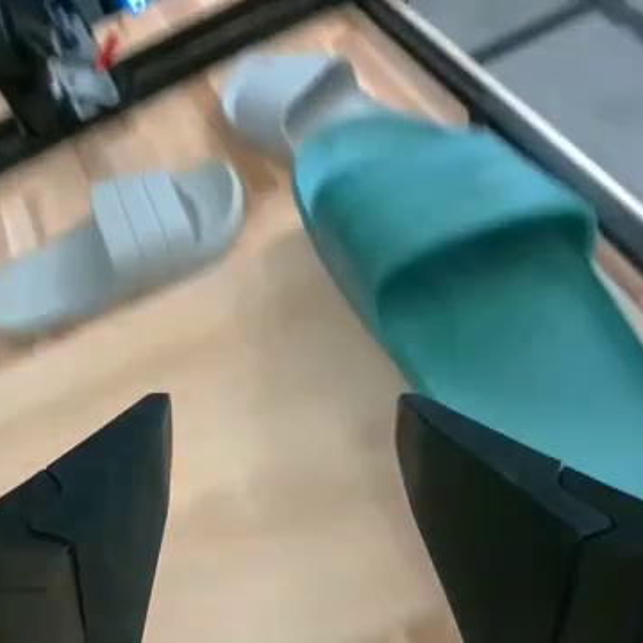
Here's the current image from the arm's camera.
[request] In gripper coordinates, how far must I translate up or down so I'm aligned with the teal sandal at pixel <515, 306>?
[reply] Down 1.1 in.
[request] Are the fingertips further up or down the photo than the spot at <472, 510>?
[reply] Up.
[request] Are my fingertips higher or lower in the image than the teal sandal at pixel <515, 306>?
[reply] Lower.
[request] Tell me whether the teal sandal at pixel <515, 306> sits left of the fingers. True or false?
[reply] False.
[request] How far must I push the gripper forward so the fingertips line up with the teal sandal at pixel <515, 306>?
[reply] About 5.6 in.
